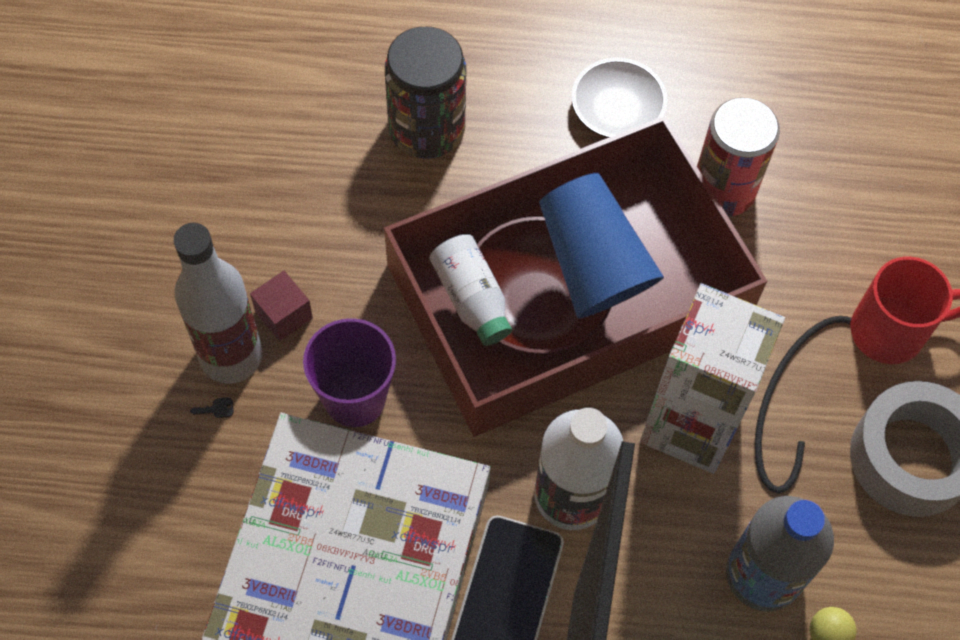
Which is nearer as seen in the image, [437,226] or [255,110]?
[437,226]

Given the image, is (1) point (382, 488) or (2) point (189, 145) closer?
(1) point (382, 488)

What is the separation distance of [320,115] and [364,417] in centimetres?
35.3

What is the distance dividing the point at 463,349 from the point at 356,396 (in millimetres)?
112

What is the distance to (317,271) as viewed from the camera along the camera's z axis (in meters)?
1.41

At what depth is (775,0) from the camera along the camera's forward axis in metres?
1.56

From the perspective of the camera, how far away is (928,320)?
4.518 feet

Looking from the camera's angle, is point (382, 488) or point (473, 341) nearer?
point (382, 488)

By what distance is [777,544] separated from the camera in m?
1.16

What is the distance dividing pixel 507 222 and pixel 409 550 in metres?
0.37

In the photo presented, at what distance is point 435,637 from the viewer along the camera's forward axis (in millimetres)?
1206

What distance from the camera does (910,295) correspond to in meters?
1.39

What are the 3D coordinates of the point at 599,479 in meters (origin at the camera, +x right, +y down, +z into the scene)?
(0.099, 0.132, 1.193)

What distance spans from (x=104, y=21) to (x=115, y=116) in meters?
0.12

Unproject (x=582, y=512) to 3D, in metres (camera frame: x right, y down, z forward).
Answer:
(0.090, 0.168, 1.258)

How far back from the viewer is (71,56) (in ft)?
4.96

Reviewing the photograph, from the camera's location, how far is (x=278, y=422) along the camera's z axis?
128.5cm
